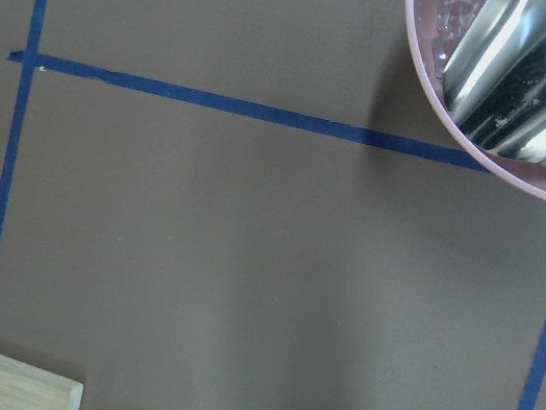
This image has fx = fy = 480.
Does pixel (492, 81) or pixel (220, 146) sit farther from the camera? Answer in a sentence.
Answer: It's pixel (220, 146).
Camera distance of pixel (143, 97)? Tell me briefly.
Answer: Roughly 35.3 centimeters.
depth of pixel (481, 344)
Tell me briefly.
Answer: Roughly 31.3 centimeters.
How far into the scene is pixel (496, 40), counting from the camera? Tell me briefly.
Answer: 23.6 centimeters or so.
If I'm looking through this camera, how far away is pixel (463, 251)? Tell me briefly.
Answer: About 31.4 centimeters from the camera.
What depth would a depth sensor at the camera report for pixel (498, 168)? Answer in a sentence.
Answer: Pixel (498, 168) sits about 22.1 centimeters away.
